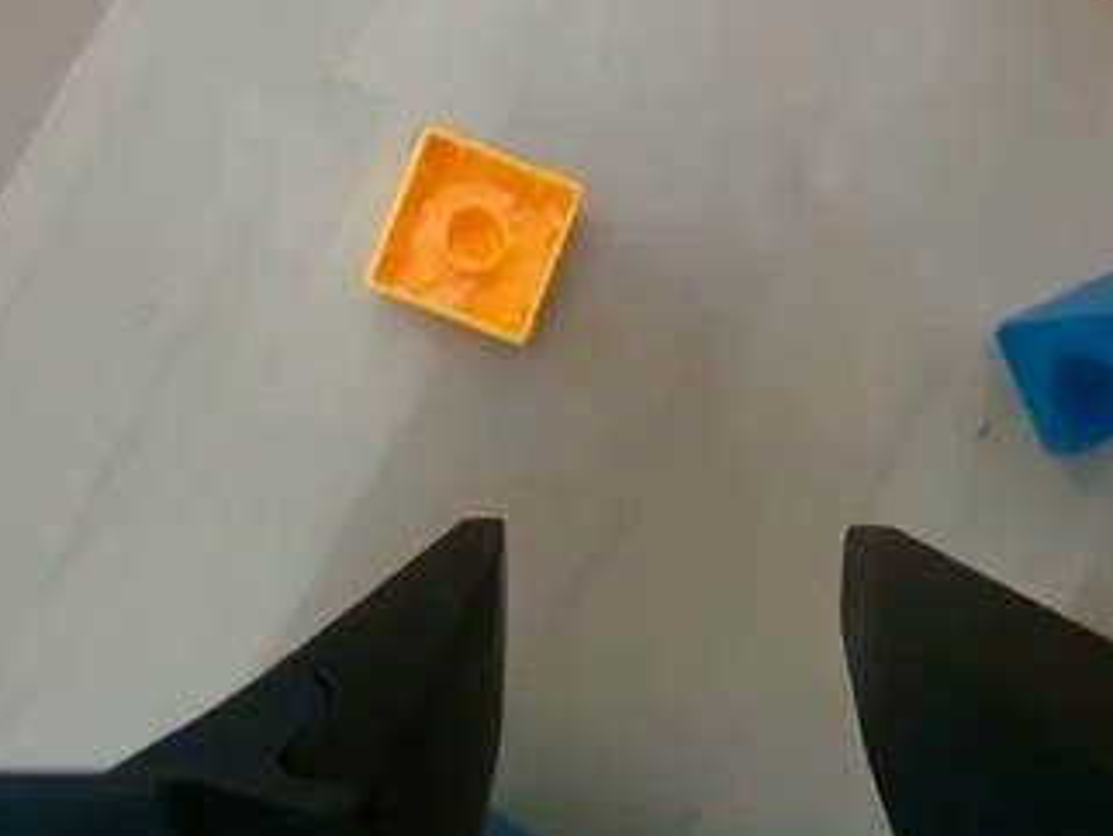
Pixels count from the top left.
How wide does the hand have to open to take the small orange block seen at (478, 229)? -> 3.3 cm
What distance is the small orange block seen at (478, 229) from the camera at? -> 21.3 cm
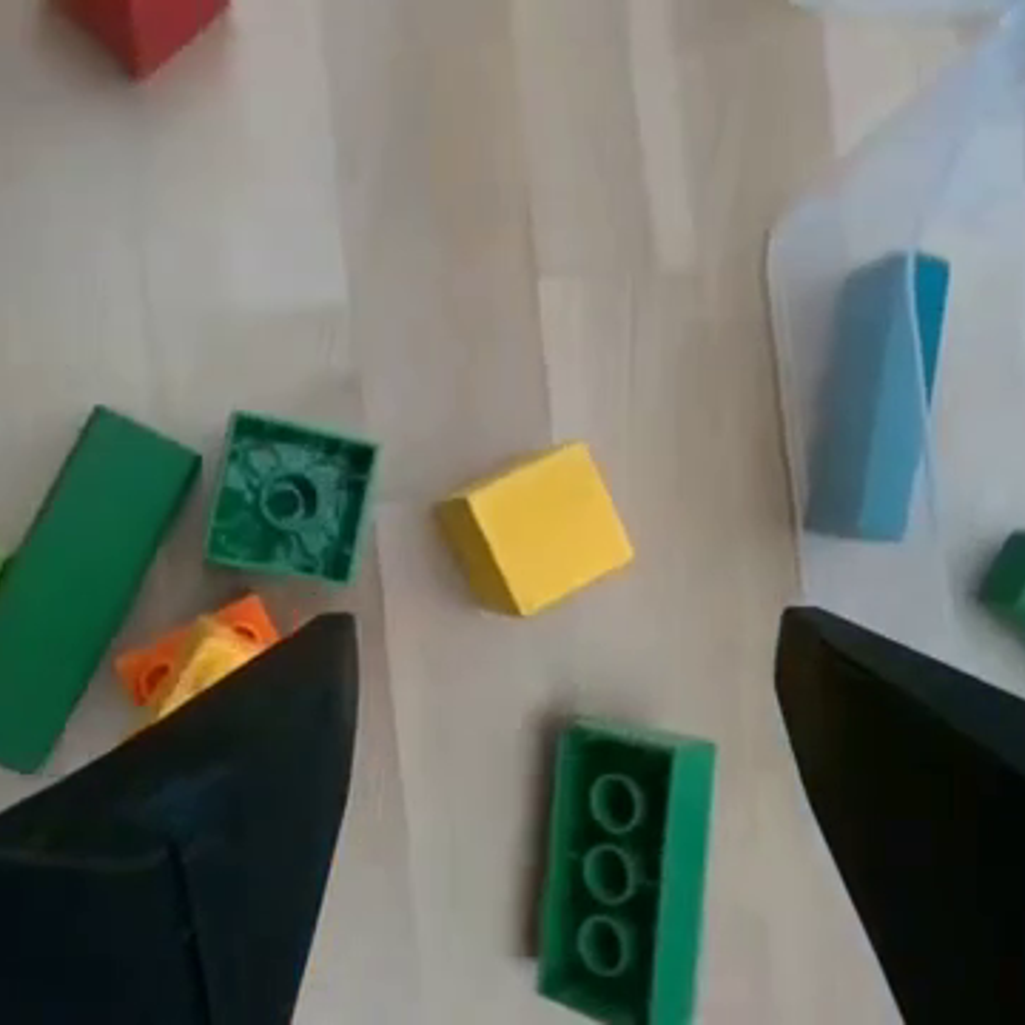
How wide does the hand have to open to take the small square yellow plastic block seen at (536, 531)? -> 3.7 cm
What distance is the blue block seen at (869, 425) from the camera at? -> 23.0 cm
